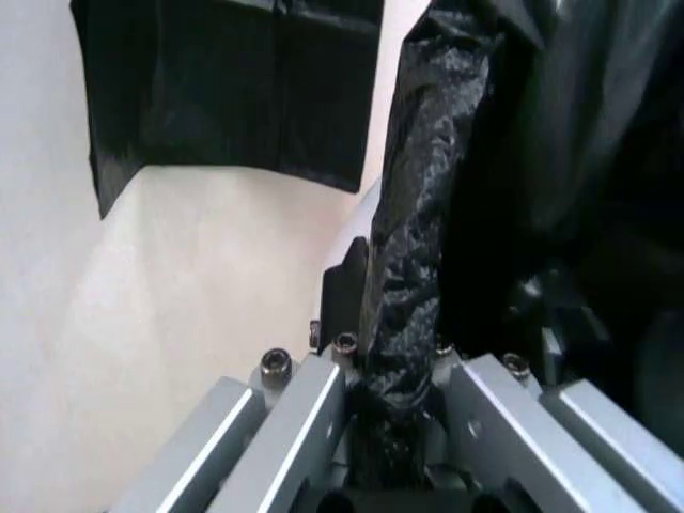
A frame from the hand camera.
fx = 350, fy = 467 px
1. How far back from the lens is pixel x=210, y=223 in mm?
Around 384 mm.
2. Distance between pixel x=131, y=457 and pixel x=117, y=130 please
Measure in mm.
Around 344 mm.
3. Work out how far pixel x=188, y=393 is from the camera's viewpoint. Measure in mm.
Around 451 mm.
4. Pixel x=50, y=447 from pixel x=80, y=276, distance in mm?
Around 177 mm.
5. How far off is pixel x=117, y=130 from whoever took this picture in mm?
Around 265 mm.
